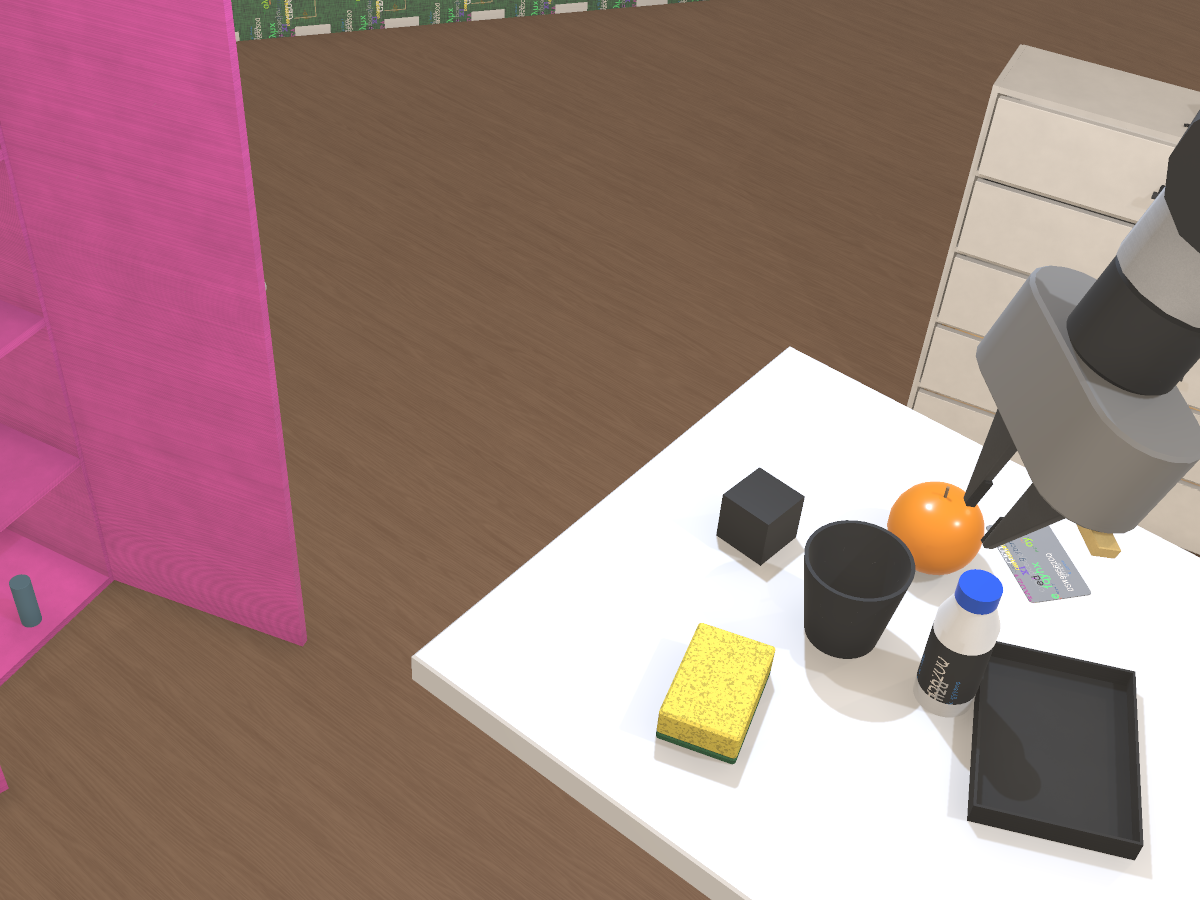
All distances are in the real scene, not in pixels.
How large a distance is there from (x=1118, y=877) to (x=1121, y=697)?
0.505 ft

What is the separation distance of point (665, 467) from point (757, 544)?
0.415ft

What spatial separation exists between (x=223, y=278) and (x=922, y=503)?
990mm

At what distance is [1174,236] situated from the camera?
553 mm

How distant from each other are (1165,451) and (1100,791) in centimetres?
49.8

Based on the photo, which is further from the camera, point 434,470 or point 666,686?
point 434,470

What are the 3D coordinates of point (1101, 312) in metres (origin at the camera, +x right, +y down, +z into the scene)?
(0.205, -0.056, 0.586)

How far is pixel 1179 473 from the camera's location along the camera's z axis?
0.582 m

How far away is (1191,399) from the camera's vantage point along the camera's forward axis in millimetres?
2282

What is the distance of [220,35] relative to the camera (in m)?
1.523

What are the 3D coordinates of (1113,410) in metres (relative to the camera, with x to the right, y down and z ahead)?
(0.208, -0.016, 0.581)

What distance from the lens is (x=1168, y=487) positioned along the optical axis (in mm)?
589

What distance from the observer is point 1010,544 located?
46.16 inches

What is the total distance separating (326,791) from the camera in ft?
6.597

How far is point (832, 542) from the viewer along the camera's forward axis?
1.076 metres

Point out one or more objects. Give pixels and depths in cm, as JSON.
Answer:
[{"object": "sponge", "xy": [715, 693], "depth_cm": 100.4}, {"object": "cube", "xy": [760, 516], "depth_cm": 111.4}]

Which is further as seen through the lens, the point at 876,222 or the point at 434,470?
the point at 876,222

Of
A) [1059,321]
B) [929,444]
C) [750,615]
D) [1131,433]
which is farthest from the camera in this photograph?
[929,444]
